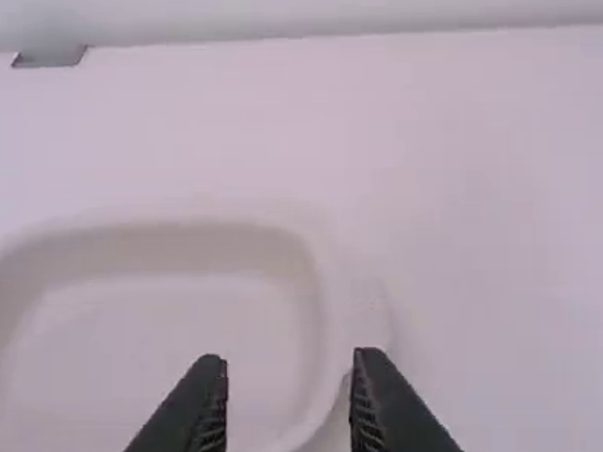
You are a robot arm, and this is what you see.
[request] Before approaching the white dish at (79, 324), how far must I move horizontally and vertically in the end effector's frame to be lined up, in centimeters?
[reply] 11.7 cm left and 15.0 cm down.
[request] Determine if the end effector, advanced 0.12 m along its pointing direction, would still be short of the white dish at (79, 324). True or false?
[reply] True.
